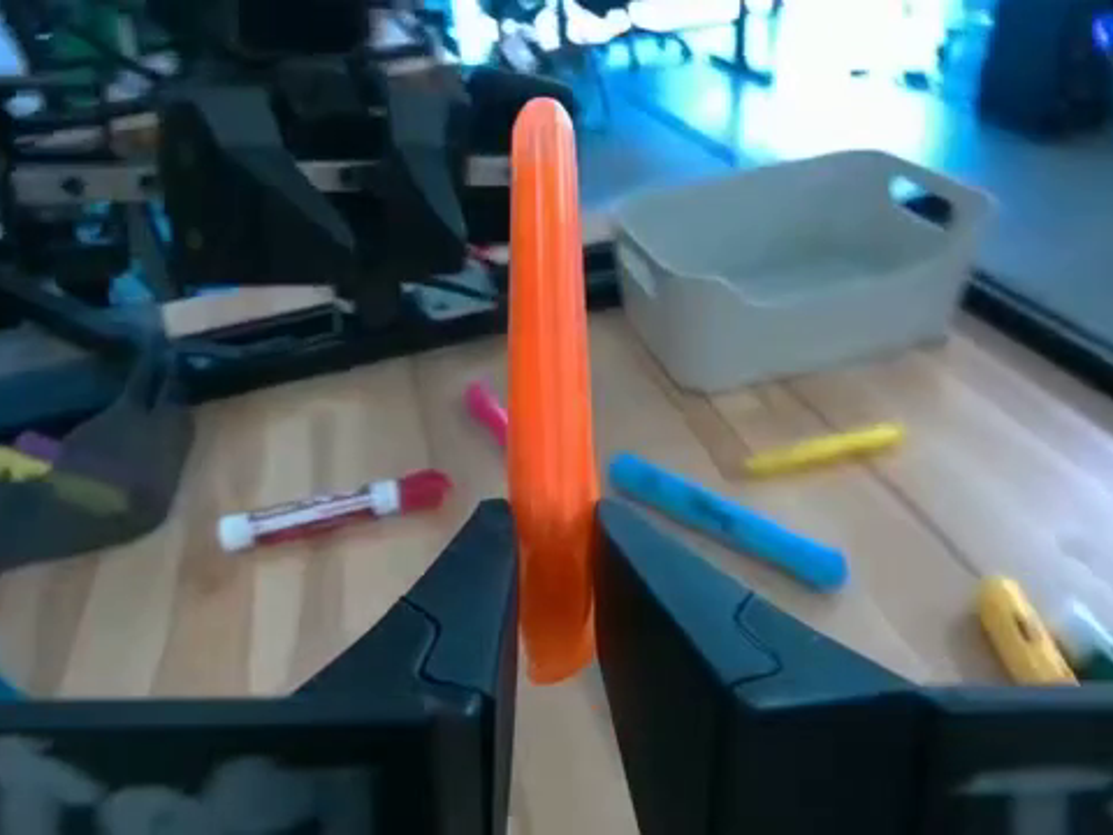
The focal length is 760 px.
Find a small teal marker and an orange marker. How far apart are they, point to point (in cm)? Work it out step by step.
Small teal marker: at (645, 483), depth ≈ 37.0 cm
Orange marker: at (553, 455), depth ≈ 10.5 cm
Gap in the image plane ≈ 7.3 cm
Depth gap = 37.0 − 10.5 = 26.5 cm
Straight-line distance = √(gap in the image plane² + depth gap²) = √(7.3² + 26.5²) = 27.5 cm
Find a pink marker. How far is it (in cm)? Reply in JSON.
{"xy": [485, 409], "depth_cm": 45.2}
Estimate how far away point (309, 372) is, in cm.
52.6
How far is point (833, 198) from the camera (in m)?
0.526
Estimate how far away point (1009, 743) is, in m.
0.035
